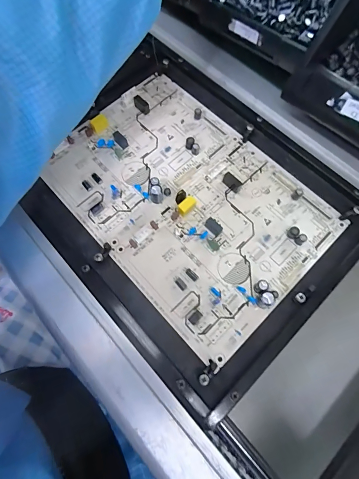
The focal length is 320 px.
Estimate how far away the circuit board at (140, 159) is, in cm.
35.7
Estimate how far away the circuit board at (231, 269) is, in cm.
31.3
